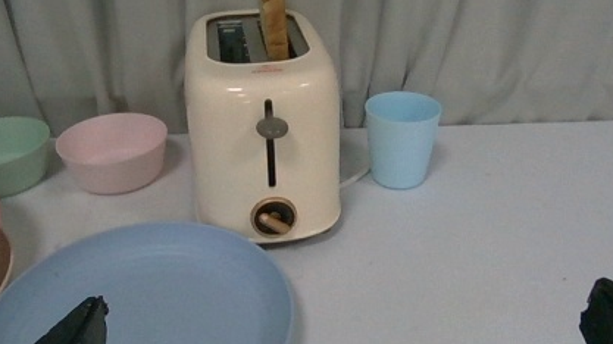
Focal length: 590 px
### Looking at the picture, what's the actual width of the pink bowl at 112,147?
roughly 11.2 centimeters

